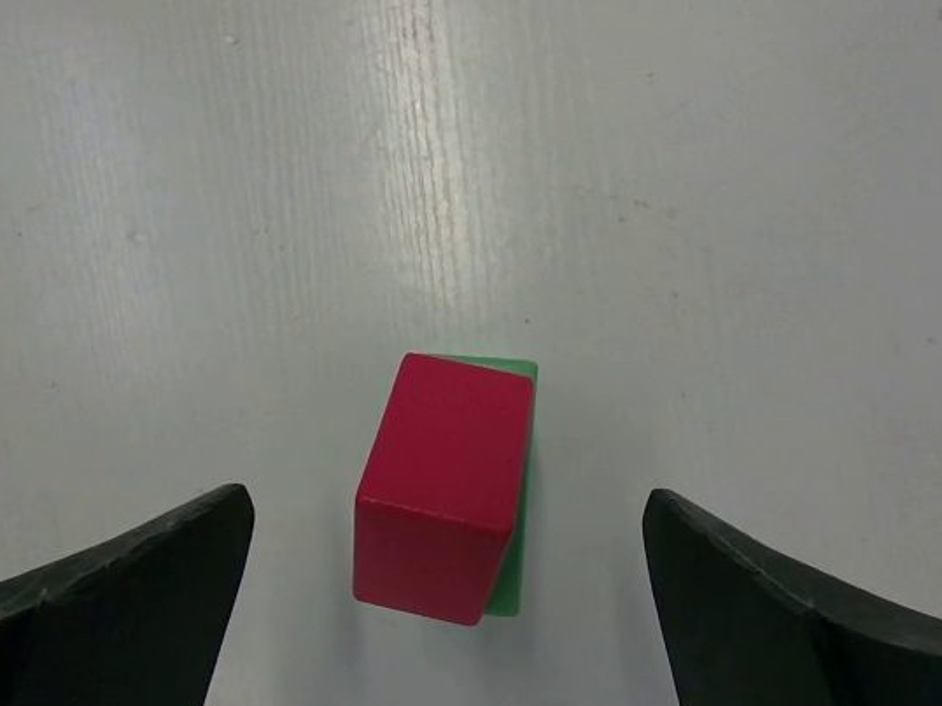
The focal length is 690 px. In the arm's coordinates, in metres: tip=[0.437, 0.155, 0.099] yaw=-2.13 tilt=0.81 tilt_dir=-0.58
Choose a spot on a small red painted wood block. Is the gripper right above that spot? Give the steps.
Small red painted wood block: at (438, 500)
Going straight down, the gripper lands at: (443, 503)
Error right in the image: about -0.001 m
Error up in the image: about 0.004 m
Image right, in the arm's axes = (cos(yaw), sin(yaw)) = (cos(-2.13), sin(-2.13)) = (-0.531, -0.848)
Image up, in the arm's axes = (-sin(yaw), cos(yaw)) = (0.848, -0.531)
Move = error right * image right + error up * image up = -0.001 * (-0.531, -0.848) + 0.004 * (0.848, -0.531) = (0.004, -0.001) m
New position = tip + move = (0.437, 0.155) + (0.004, -0.001) = (0.441, 0.154) m
Distance to move = sqrt(0.004^2 + (-0.001)^2) = 0.004 m
Lined up (within 0.02 m)? 0.004 < 0.02, so yes
